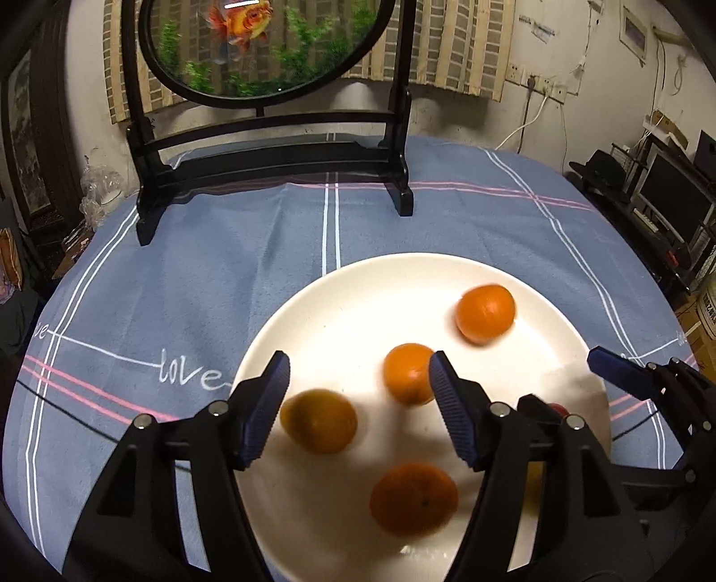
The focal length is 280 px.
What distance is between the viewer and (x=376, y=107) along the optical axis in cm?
80.7

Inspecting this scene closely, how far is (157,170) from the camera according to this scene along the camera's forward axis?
11.13 inches

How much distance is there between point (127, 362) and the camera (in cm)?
16.1

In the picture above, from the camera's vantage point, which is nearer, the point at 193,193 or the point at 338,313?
the point at 338,313

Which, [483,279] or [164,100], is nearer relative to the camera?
[483,279]

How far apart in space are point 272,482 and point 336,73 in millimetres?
369

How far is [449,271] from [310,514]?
0.20 meters

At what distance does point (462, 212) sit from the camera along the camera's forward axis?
0.32m

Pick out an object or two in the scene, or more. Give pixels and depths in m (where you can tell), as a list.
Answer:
- white plate (448, 273): 0.211 m
- mirror stand (269, 157)

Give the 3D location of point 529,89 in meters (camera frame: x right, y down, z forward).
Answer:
(0.667, -0.754, 0.711)

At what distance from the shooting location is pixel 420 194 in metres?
0.34

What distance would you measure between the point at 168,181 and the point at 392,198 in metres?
0.31

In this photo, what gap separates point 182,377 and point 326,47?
344mm

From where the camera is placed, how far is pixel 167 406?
0.15m

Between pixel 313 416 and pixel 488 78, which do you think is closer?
pixel 313 416

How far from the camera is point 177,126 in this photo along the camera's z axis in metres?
0.75

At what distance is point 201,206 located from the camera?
305mm

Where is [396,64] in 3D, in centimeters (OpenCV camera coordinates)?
(4.6, -26.0, 24.8)
